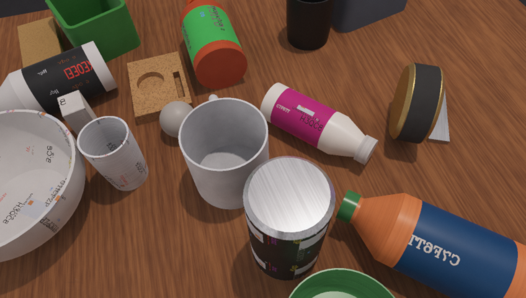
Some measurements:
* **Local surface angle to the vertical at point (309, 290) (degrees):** 23
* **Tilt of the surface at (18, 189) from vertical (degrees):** 90
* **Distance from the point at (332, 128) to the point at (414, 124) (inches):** 3.2
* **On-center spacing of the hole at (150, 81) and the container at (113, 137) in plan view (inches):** 5.0
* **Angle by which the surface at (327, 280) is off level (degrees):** 73
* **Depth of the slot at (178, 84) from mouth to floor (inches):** 0.4
